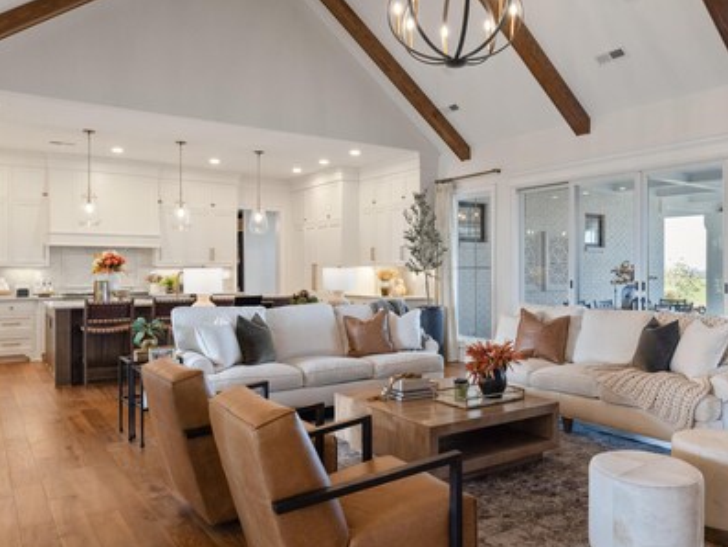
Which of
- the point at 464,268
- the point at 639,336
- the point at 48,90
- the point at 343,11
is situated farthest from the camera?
the point at 464,268

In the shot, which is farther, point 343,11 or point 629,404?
point 343,11

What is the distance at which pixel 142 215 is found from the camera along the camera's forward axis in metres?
9.57

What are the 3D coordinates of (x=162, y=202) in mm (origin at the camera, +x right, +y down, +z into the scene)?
(-3170, -1120, 9742)

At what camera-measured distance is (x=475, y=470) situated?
11.6ft

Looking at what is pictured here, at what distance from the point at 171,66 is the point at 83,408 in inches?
141

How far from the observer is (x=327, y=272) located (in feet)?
31.9

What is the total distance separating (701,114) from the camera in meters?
5.40

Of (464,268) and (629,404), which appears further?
(464,268)

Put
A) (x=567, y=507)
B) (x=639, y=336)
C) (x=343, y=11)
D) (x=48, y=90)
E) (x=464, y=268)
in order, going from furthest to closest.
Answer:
(x=464, y=268) > (x=343, y=11) > (x=48, y=90) > (x=639, y=336) > (x=567, y=507)

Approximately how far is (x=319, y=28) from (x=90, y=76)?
277 centimetres

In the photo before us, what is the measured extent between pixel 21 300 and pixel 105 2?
4331 millimetres

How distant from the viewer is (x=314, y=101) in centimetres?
746

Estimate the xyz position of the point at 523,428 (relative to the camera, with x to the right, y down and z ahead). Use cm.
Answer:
(108, 105, 397)

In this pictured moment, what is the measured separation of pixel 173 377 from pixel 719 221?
5075mm

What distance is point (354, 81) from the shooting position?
7.78m

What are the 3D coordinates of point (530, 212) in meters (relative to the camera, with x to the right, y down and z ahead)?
(2.13, -0.78, 7.46)

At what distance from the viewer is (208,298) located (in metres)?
8.38

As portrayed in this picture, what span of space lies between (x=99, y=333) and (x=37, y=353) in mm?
2347

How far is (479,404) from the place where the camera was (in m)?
3.73

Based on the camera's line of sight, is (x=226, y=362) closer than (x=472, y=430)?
No

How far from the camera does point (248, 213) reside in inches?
427

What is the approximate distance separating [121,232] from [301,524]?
328 inches
